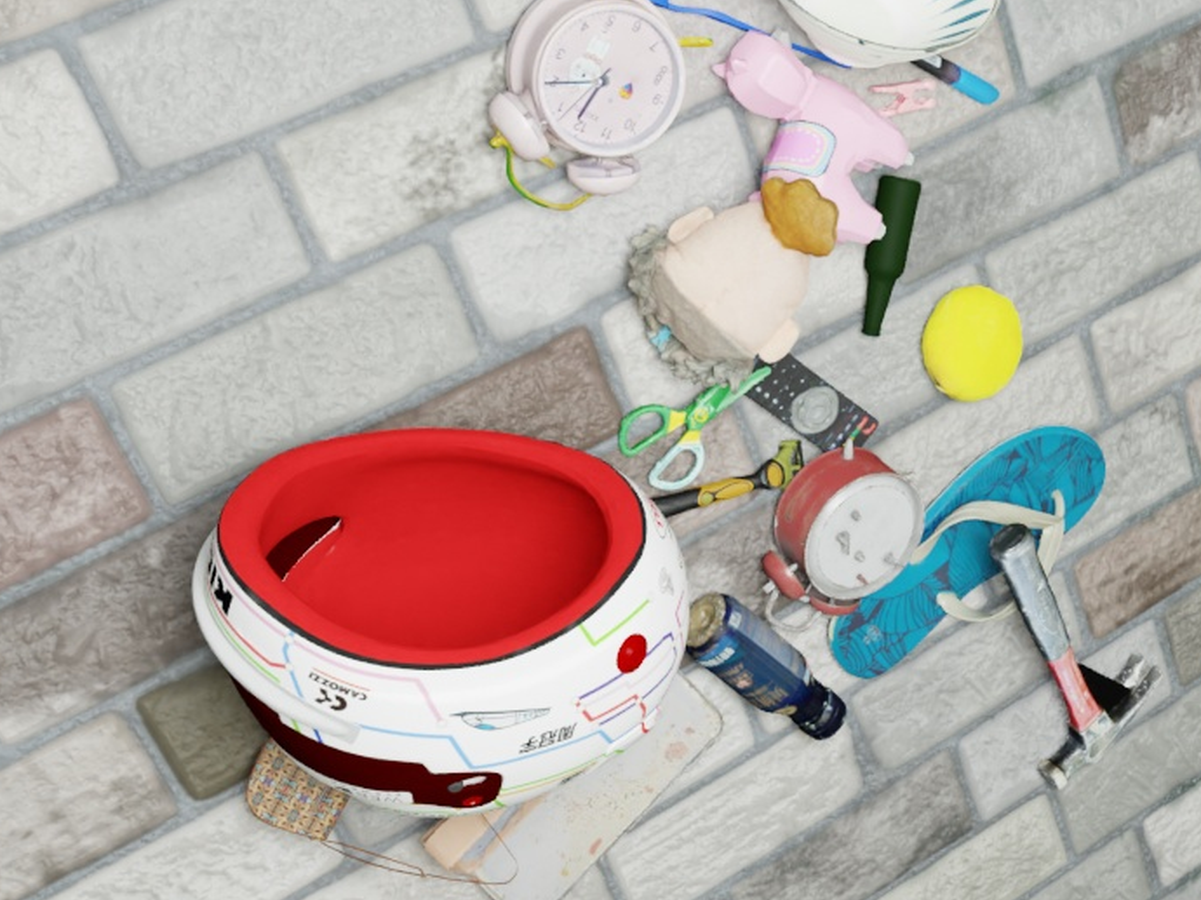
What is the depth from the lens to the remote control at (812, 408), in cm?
122.4
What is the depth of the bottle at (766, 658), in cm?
125.1
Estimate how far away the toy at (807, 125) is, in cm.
114.2
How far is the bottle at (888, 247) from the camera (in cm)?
122.3
